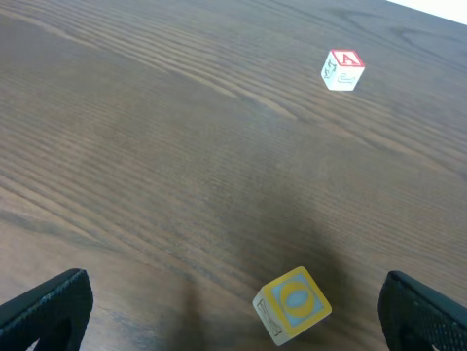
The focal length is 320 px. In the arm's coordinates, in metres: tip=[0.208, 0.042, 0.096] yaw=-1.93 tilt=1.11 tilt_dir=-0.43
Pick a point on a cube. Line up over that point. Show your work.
Cube: at (290, 302)
Going straight down, the gripper lands at: (203, 347)
Offset right in the picture ≈ 0.043 m
Offset up in the picture ≈ 0.018 m
Picture right, in the arm's axes = (cos(yaw), sin(yaw)) = (cos(-1.93), sin(-1.93)) = (-0.352, -0.936)
Picture up, in the arm's axes = (-sin(yaw), cos(yaw)) = (0.936, -0.352)
Move = offset right × picture right + offset up × picture up = 0.043 × (-0.352, -0.936) + 0.018 × (0.936, -0.352) = (0.002, -0.047) m
Goal = tip + move = (0.208, 0.042) + (0.002, -0.047) = (0.210, -0.005) m
Distance to move = √(0.002² + (-0.047)²) = 0.047 m
Lined up before moving (within 0.02 m)? 0.047 ≥ 0.02, so no
